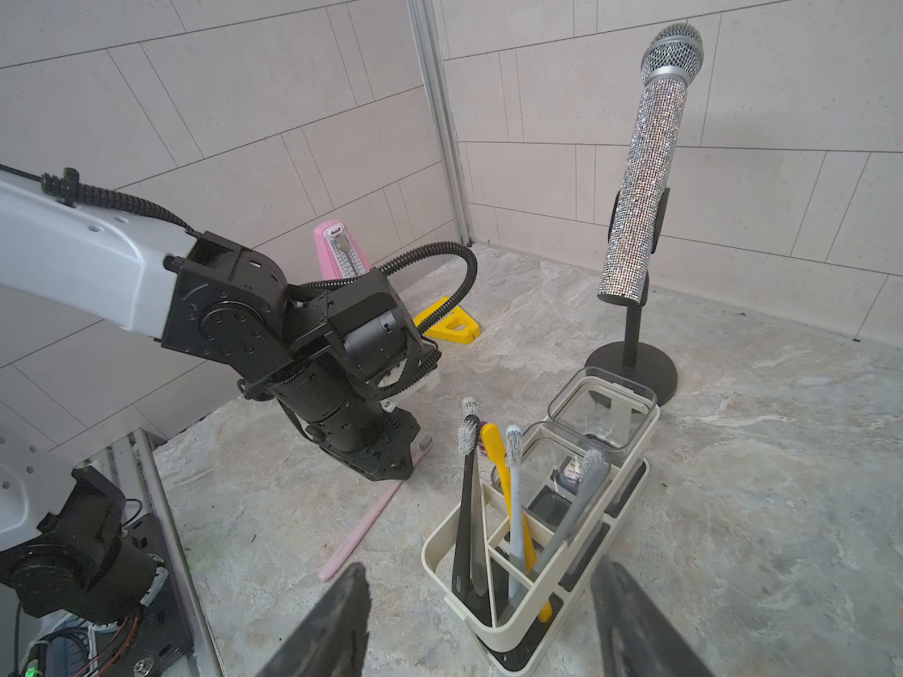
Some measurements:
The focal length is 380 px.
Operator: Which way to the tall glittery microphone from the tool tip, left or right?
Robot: right
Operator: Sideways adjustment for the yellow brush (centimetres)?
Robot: 0.3 right
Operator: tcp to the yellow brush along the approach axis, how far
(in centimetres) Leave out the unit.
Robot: 13.8
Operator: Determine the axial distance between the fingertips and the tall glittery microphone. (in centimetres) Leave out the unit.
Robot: 34.3
